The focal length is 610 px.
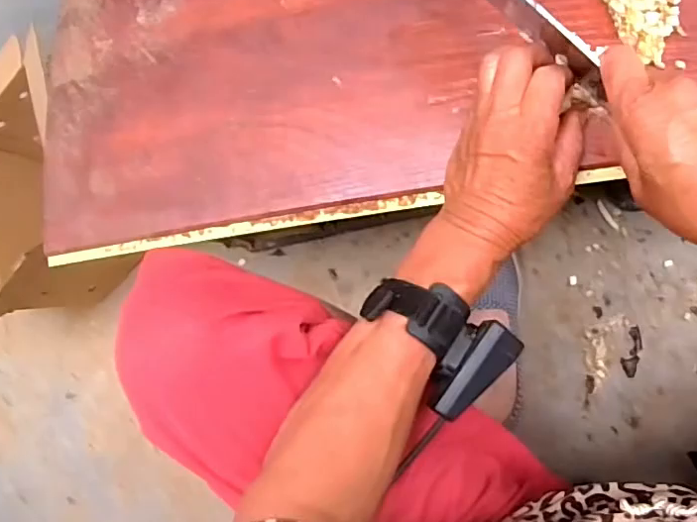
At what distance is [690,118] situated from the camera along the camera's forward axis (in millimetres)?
244

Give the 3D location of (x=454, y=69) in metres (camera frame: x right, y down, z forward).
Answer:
(0.072, -0.136, 0.413)

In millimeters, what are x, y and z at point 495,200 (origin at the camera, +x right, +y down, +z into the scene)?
(88, -36, 356)

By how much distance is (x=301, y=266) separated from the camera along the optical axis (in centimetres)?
75.2

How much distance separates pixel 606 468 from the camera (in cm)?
60.5

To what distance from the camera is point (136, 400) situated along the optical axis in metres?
0.344

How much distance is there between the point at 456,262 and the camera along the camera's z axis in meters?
0.355

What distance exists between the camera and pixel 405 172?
41.9cm

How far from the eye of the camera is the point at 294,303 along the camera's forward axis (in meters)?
0.366

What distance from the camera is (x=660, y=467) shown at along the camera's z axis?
583mm

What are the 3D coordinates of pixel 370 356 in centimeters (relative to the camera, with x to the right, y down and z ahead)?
(1.1, 5.3, 33.6)

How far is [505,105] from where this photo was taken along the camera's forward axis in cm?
34.5
